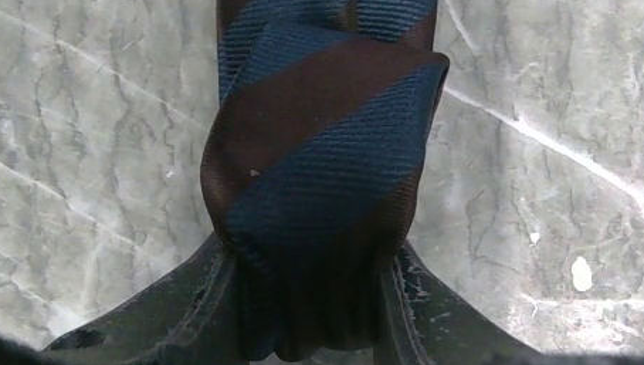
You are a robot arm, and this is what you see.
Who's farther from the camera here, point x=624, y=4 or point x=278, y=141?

Looking at point x=624, y=4 and point x=278, y=141, the one further back is point x=624, y=4.

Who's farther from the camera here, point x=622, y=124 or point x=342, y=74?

Looking at point x=622, y=124 and point x=342, y=74, the one further back is point x=622, y=124.

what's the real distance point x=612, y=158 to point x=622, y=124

From point x=612, y=158 to point x=622, y=124 it is 9 millimetres.

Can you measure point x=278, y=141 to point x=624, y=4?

The distance from point x=278, y=141 to point x=624, y=4 is 104 millimetres.

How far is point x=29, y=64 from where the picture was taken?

In this image, the depth of point x=29, y=64 is roughly 160 millimetres.

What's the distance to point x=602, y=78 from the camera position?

Seen from the camera, point x=602, y=78 lies at a depth of 157 millimetres.

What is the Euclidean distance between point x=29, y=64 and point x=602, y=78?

Measured point to point, point x=29, y=64 and point x=602, y=78 are 150 millimetres apart.

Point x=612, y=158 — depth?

Along the camera's viewing axis, point x=612, y=158 is 157 millimetres out.

